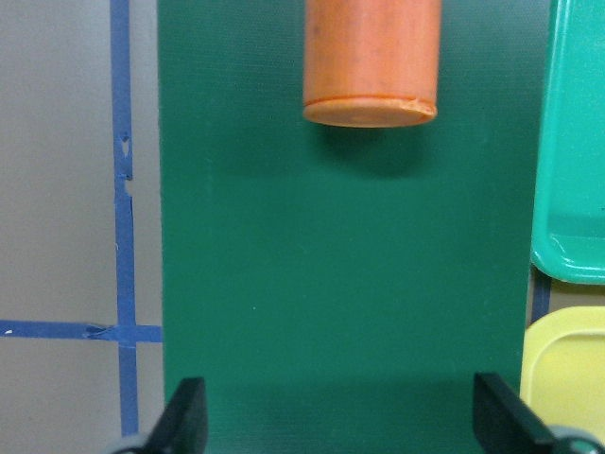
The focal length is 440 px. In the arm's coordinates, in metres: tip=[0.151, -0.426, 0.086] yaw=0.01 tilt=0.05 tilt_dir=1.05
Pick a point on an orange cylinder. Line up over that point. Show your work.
Orange cylinder: pixel (371, 49)
Going straight down, the gripper lands at: (331, 361)
Error right in the image ≈ 0.010 m
Error up in the image ≈ 0.112 m
Image right, in the arm's axes = (cos(yaw), sin(yaw)) = (cos(0.01), sin(0.01)) = (1.000, 0.010)
Image up, in the arm's axes = (-sin(yaw), cos(yaw)) = (-0.010, 1.000)
Move = error right × image right + error up × image up = 0.010 × (1.000, 0.010) + 0.112 × (-0.010, 1.000) = (0.009, 0.112) m
Target = tip + move = (0.151, -0.426) + (0.009, 0.112) = (0.160, -0.314) m
Distance to move = √(0.009² + 0.112²) = 0.112 m
Lined up before moving (within 0.02 m)? 0.112 ≥ 0.02, so no
